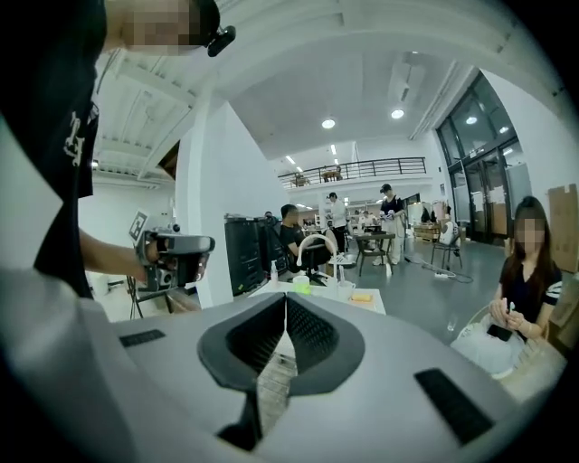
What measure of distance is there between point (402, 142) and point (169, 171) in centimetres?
886.4

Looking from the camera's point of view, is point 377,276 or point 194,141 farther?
point 377,276

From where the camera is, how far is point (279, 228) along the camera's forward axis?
1924mm

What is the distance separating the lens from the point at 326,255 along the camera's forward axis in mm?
1536

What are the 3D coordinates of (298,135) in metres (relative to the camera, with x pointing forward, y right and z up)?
(6.078, 0.511, 4.687)

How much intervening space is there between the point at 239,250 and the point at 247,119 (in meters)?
6.278

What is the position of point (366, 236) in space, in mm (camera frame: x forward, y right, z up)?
(1933, 1201, -126)

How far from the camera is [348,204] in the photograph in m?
7.156

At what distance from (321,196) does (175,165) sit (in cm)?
563.0

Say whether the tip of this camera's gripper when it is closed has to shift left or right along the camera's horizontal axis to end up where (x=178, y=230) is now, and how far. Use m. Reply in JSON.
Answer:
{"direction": "left", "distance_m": 0.239}

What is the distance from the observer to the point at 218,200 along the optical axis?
1.101 metres

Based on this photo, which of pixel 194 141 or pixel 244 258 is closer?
pixel 194 141

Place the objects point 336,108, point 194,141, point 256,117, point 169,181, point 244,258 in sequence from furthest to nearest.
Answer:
1. point 256,117
2. point 336,108
3. point 169,181
4. point 244,258
5. point 194,141

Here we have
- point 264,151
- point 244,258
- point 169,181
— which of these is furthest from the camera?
point 264,151

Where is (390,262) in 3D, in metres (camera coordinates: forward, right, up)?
(1.905, 1.666, -0.566)

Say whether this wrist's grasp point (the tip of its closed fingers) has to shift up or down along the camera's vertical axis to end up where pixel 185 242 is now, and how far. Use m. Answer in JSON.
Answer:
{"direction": "up", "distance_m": 0.029}

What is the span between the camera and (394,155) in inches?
194.51

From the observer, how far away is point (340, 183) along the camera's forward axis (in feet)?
19.100

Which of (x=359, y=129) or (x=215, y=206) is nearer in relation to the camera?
(x=215, y=206)

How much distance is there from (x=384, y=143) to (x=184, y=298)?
8608 millimetres

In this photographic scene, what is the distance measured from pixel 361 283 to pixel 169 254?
84.50 inches

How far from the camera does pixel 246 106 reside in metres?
4.212

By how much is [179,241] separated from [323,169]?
7.878 metres

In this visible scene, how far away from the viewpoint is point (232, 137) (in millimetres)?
2260

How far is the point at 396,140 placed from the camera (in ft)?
15.766

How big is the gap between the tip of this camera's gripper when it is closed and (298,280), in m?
0.676

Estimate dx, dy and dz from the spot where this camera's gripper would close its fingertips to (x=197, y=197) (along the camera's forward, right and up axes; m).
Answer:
(0.842, -0.712, 0.296)
